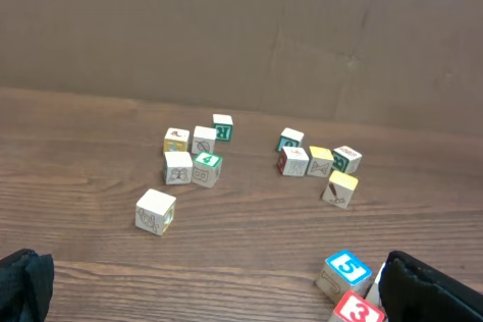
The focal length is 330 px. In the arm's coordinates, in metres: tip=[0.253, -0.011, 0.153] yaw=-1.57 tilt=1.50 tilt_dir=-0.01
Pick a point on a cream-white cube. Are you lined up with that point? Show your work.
Cream-white cube: at (156, 204)
Where the gripper would land, going straight down: below the image
Offset right in the image ≈ -0.026 m
Offset up in the image ≈ 0.188 m
Image right, in the arm's axes = (cos(yaw), sin(yaw)) = (cos(-1.57), sin(-1.57)) = (0.001, -1.000)
Image up, in the arm's axes = (-sin(yaw), cos(yaw)) = (1.000, 0.001)
Move = offset right × image right + offset up × image up = -0.026 × (0.001, -1.000) + 0.188 × (1.000, 0.001) = (0.188, 0.026) m
Goal = tip + move = (0.253, -0.011) + (0.188, 0.026) = (0.441, 0.015) m
Distance to move = √(0.188² + 0.026²) = 0.190 m
Lined up (within 0.02 m)? 0.190 ≥ 0.02, so no
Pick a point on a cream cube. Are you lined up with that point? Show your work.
Cream cube: at (341, 185)
Where the gripper would land, going straight down: below the image
Offset right in the image ≈ 0.188 m
Offset up in the image ≈ 0.258 m
Image right, in the arm's axes = (cos(yaw), sin(yaw)) = (cos(-1.57), sin(-1.57)) = (0.001, -1.000)
Image up, in the arm's axes = (-sin(yaw), cos(yaw)) = (1.000, 0.001)
Move = offset right × image right + offset up × image up = 0.188 × (0.001, -1.000) + 0.258 × (1.000, 0.001) = (0.258, -0.188) m
Goal = tip + move = (0.253, -0.011) + (0.258, -0.188) = (0.511, -0.199) m
Distance to move = √(0.258² + (-0.188)²) = 0.319 m
Lined up (within 0.02 m)? 0.319 ≥ 0.02, so no
